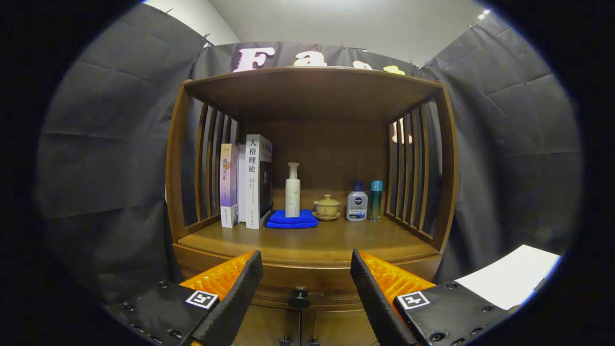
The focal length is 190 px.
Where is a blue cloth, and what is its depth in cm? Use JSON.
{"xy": [305, 221], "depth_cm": 47.3}
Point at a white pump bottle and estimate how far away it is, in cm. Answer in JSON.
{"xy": [293, 182], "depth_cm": 52.4}
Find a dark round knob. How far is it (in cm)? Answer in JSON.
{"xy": [298, 301], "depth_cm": 24.2}
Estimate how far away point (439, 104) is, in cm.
28.2
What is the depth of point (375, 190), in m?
0.527
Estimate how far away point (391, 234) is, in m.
0.413
